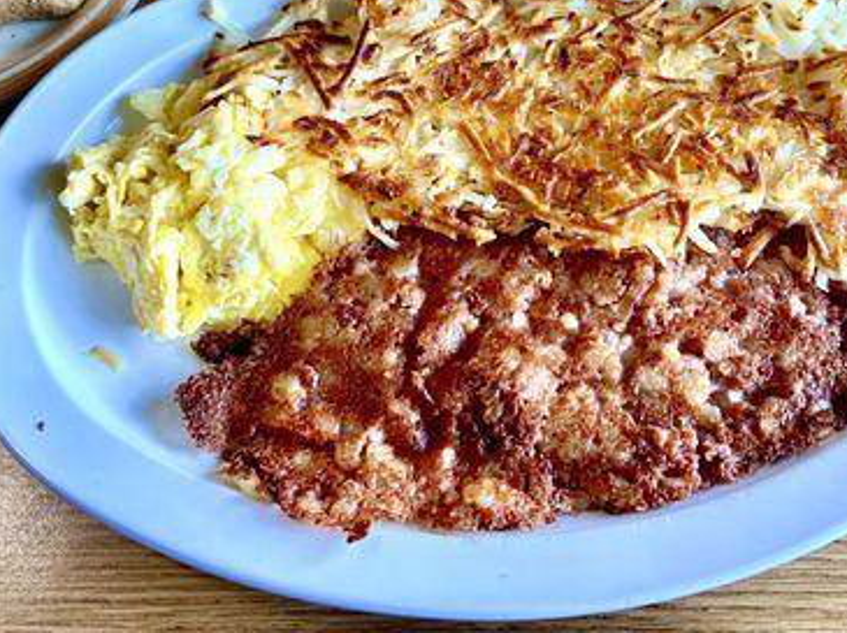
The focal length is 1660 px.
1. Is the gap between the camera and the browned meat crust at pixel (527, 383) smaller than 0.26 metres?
Nope.
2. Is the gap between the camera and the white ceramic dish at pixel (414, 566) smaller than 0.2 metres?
Nope.
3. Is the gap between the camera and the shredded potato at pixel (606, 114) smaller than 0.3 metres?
Nope.
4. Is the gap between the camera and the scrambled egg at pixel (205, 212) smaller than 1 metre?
Yep.
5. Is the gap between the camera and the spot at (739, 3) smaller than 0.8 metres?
Yep.
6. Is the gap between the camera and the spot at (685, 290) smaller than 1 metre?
Yep.
